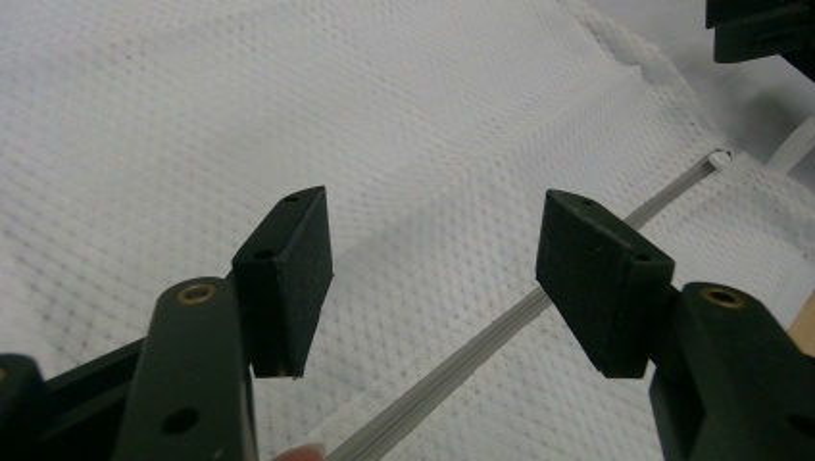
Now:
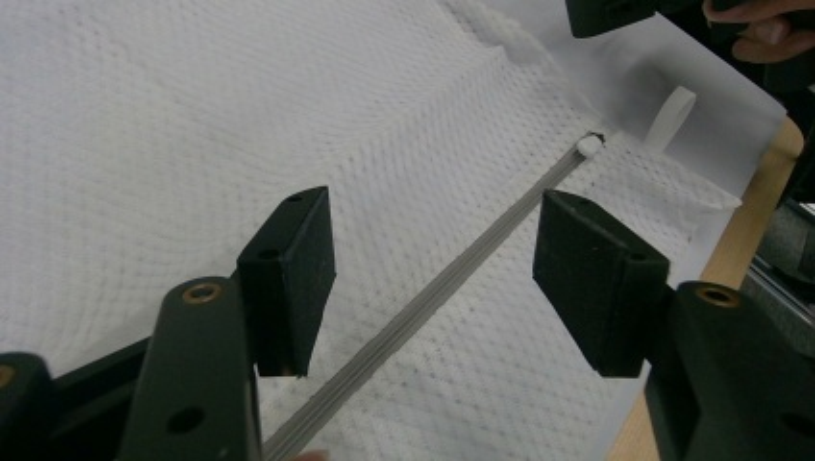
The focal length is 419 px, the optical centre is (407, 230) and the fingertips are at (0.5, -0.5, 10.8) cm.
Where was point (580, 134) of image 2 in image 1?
[709, 149]
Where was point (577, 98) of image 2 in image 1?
[704, 119]
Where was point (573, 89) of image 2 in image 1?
[701, 111]
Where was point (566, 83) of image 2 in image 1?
[696, 104]
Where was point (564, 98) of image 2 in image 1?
[694, 117]
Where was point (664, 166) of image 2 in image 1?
[787, 186]
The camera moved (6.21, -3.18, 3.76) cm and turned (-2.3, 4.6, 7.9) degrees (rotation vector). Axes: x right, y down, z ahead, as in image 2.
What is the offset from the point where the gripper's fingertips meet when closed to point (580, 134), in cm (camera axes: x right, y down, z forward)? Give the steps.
Same point in image 1: (709, 149)
Lens distortion: small
Without the rotation = (709, 149) rotated by (2.3, -4.6, -7.9) degrees = (649, 99)
Parallax in x = 649 - 580 = 69 px
Pixels from centre = 649 - 407 = 242 px
Depth = (focal length * move right - pixels from centre * move ahead) / parallax = (419 * 6.21 - 242 * 3.76) / 69 = (2601.99 - 909.92) / 69 = 1692.07 / 69 = 24.5 cm
Right of the camera = (x - centre x) * depth / focal length = (580 - 407) * 24.5 / 419 = 10.1 cm
Down from the camera = (y - centre y) * depth / focal length = (134 - 230) * 24.5 / 419 = -5.6 cm
From the fingertips = (right, down, depth) - fingertips = (10.1, -5.6, 24.5) - (0.5, -0.5, 10.8) = (9.6, -5.1, 13.7) cm
Between the fingers? no
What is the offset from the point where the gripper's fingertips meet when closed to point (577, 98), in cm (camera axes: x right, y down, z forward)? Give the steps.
Same point in image 1: (704, 119)
Lens distortion: small
Without the rotation = (704, 119) rotated by (2.3, -4.6, -7.9) degrees = (641, 71)
Parallax in x = 641 - 577 = 64 px
Pixels from centre = 641 - 407 = 234 px
Depth = (focal length * move right - pixels from centre * move ahead) / parallax = (419 * 6.21 - 234 * 3.76) / 64 = (2601.99 - 879.84) / 64 = 1722.15 / 64 = 26.9 cm
Right of the camera ≈ 11.0 cm
Down from the camera ≈ -8.6 cm
From the fingertips = (right, down, depth) - fingertips = (11.0, -8.6, 26.9) - (0.5, -0.5, 10.8) = (10.5, -8.1, 16.1) cm
Between the fingers? no
